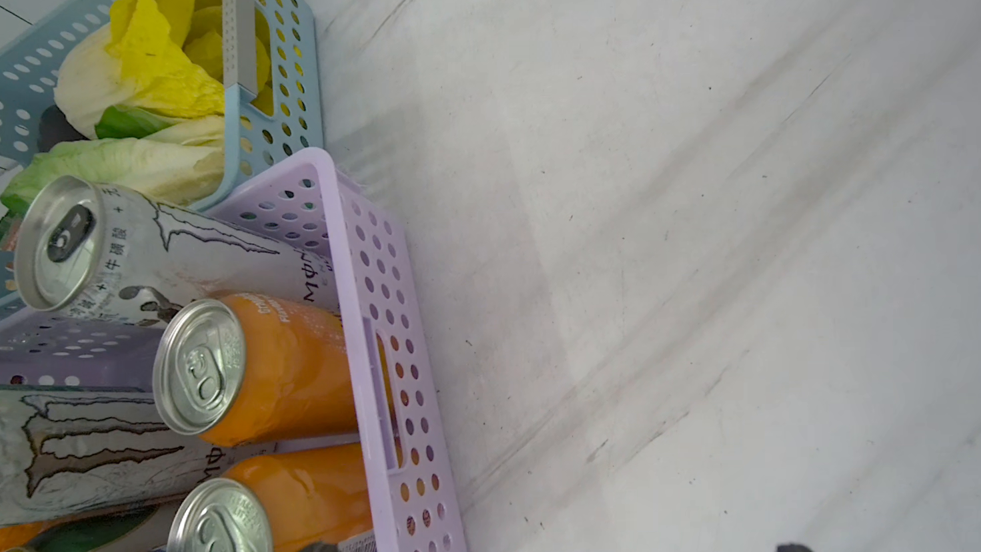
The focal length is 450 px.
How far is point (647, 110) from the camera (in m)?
0.270
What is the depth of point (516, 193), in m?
0.287
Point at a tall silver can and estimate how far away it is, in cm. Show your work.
Pixel: (162, 258)
Edges: (166, 321), (189, 212)
Span in the image = sqrt((189 - 166)^2 + (321 - 212)^2) = 111 px
Physical span: about 4.8 cm
Distance from the camera = focal length * physical span / span in the image = 450 * 4.8 / 111 = 19.5 cm
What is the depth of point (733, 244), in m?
0.243
